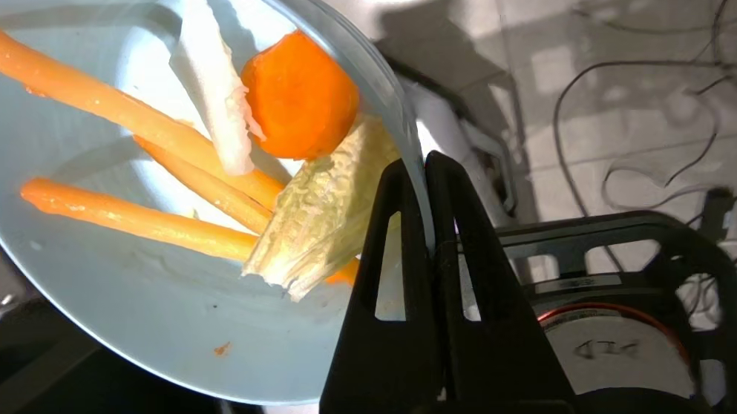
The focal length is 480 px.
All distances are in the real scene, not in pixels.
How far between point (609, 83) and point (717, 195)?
35.3 centimetres

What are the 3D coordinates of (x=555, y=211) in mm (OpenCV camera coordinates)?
(447, 11, 1117)

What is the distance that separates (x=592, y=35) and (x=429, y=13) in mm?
333

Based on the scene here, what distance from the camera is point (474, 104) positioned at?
3.421 ft

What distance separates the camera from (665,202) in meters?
1.05

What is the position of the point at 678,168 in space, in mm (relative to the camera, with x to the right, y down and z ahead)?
(683, -86, 1011)

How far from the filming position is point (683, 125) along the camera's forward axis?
3.178 feet

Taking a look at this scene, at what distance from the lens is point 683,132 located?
97.4 centimetres

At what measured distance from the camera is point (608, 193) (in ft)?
3.52

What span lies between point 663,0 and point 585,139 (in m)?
0.30

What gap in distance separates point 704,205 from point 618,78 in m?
0.36

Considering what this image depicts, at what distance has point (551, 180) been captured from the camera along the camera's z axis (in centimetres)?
108.7

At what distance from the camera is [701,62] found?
90.5 centimetres

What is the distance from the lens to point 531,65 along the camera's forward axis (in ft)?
3.21

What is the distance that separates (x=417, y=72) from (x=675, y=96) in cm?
53.8

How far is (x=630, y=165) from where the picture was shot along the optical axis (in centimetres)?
103.3

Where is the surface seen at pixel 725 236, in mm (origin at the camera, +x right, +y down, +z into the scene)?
(801, 66, 1031)

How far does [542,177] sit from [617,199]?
0.588ft
